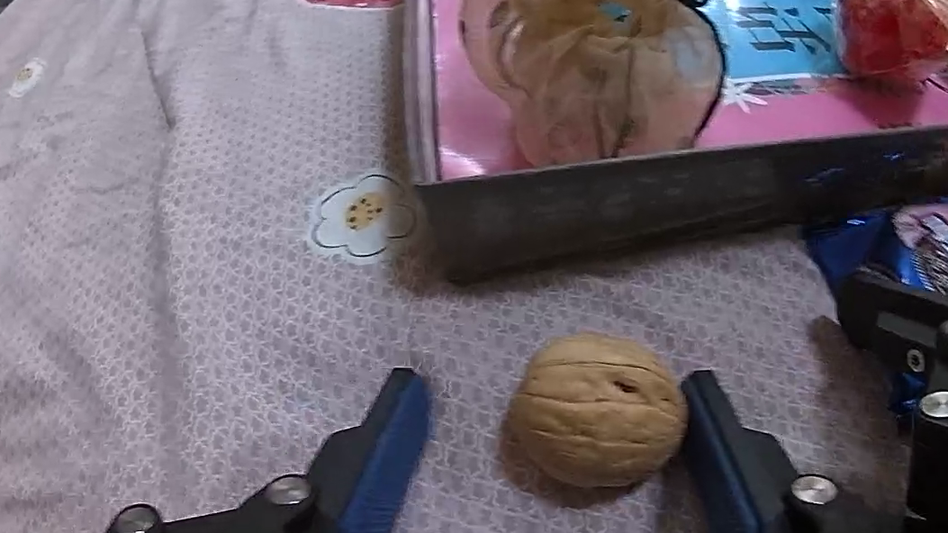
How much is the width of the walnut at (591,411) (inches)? Best guess: 1.3 inches.
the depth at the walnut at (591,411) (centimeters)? The camera is 9.9 centimeters from the walnut at (591,411).
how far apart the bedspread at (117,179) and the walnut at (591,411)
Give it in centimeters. The distance is about 18.8 centimeters.
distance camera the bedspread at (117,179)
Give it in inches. It's roughly 6.2 inches from the lens.
